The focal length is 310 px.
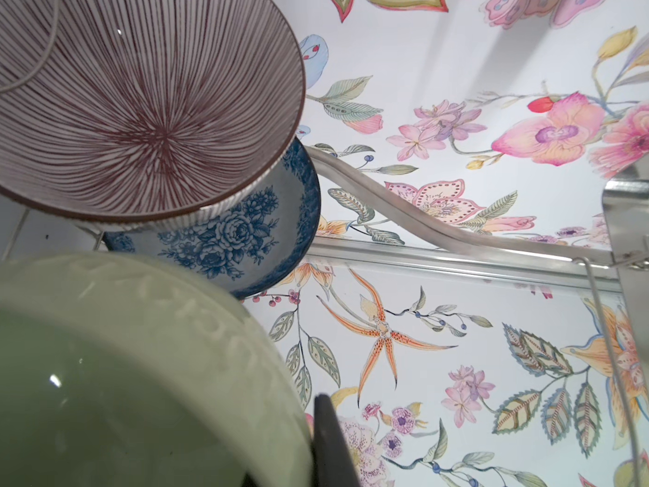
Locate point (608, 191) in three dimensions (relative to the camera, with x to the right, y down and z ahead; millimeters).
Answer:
(191, -34, 230)

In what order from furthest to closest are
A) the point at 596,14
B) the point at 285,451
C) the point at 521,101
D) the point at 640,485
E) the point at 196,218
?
the point at 640,485
the point at 521,101
the point at 596,14
the point at 196,218
the point at 285,451

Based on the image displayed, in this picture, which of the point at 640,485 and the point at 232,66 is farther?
the point at 640,485

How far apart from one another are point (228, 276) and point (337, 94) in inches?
8.81

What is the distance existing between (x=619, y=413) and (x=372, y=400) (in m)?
0.398

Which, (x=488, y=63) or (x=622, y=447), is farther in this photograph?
(x=622, y=447)

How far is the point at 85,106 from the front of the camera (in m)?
0.117

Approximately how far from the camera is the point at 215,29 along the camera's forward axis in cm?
12.9

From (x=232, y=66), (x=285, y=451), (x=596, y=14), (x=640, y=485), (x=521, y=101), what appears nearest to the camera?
(x=285, y=451)

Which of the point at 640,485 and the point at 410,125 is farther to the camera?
the point at 640,485

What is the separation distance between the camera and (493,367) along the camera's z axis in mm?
579

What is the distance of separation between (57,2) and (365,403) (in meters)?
0.584

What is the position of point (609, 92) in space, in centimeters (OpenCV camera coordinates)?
(25.1, -12.6, 29.8)

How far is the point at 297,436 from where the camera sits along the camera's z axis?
7.0cm

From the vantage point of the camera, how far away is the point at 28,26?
0.098m

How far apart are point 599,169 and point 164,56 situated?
464 mm

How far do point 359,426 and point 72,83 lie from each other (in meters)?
0.569

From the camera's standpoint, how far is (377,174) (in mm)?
441

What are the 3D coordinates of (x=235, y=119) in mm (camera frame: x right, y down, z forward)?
(-42, -55, 141)

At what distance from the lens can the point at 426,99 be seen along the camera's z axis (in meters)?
0.322

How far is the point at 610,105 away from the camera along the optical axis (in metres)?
0.309

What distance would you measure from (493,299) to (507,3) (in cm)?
49.8

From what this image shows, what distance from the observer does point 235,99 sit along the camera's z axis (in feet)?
0.459
